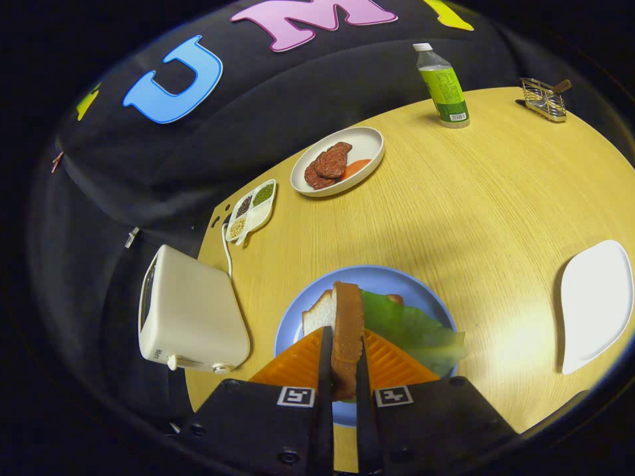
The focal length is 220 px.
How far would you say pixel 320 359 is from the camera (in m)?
0.10

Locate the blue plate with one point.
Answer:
(380, 278)

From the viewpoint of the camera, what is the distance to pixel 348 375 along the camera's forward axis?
8.7cm

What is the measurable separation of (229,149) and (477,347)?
0.74m

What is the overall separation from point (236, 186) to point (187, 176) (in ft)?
0.65

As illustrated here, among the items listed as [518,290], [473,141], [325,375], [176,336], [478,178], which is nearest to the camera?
[325,375]

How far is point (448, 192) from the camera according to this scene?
0.24 meters

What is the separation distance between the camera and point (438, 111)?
11.17 inches

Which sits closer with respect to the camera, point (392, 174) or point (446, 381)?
point (446, 381)

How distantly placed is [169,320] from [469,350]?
320mm

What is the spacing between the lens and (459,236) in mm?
203

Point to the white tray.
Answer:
[598, 304]

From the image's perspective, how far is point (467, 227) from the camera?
202 millimetres

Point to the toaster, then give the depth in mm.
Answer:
(191,314), 228 mm

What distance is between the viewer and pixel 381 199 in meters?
0.30

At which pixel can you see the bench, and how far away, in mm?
(479, 198), 208 mm

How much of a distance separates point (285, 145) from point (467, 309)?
623 millimetres

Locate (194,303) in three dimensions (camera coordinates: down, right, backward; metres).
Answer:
(0.098, -0.171, -0.250)

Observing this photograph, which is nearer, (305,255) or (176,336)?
(176,336)

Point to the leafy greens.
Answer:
(409, 327)

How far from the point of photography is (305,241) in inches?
13.54

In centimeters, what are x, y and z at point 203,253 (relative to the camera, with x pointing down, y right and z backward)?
(5.0, -35.0, -59.8)
